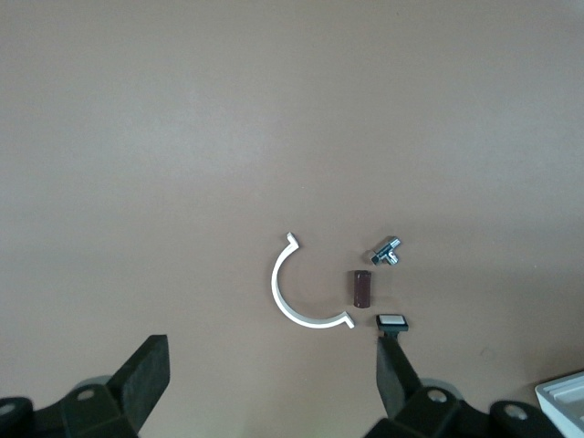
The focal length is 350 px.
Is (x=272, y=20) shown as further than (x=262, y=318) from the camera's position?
No

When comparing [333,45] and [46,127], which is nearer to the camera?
[333,45]

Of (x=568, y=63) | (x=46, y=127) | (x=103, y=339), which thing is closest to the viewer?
(x=568, y=63)

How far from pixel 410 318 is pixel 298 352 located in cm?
21.3

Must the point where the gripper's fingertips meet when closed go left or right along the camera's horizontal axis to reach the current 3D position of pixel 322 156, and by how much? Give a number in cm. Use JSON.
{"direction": "right", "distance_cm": 5.8}

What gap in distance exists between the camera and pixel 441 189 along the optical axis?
0.60m

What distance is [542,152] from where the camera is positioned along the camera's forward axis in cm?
58.7

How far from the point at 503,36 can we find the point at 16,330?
1.02 metres

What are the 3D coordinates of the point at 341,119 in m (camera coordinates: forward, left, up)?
(0.598, -0.079, 0.176)

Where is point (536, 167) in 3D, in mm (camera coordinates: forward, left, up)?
(591, -407, 94)

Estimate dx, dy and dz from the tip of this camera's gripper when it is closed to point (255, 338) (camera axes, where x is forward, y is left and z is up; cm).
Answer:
(49.4, 6.2, -15.2)

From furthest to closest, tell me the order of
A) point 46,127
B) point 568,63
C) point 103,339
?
point 103,339, point 46,127, point 568,63

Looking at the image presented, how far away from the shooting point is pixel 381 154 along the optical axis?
60.2cm

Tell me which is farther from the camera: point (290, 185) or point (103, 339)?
point (103, 339)

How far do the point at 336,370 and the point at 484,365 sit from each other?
0.27 metres

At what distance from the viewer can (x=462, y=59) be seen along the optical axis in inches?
22.63

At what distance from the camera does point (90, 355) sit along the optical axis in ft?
2.24

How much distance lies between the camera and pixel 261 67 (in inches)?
23.37

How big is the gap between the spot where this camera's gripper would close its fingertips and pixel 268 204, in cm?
47.1

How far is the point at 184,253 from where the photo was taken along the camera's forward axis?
644 millimetres

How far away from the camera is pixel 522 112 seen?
1.905 feet

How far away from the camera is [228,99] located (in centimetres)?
60.3

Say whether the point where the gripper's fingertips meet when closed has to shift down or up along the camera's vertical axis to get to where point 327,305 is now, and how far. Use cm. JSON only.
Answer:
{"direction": "down", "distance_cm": 8.7}

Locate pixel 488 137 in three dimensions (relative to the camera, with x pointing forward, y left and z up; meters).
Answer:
(0.589, -0.325, 0.144)

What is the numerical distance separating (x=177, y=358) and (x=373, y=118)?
1.864 feet

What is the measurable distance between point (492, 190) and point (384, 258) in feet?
0.71

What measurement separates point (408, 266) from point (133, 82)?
57.7cm
